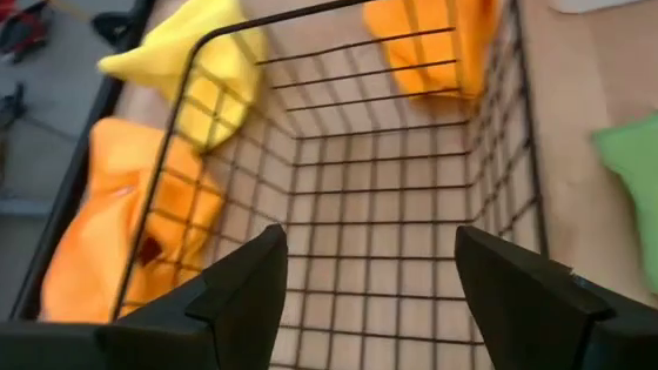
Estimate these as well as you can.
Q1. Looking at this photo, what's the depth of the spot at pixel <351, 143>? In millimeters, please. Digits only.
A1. 348

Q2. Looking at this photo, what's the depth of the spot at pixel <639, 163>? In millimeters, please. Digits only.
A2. 237

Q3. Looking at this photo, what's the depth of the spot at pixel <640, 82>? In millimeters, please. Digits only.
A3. 275

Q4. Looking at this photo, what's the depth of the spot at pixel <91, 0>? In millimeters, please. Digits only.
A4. 2681

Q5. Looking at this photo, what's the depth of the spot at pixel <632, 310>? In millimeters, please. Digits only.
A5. 59

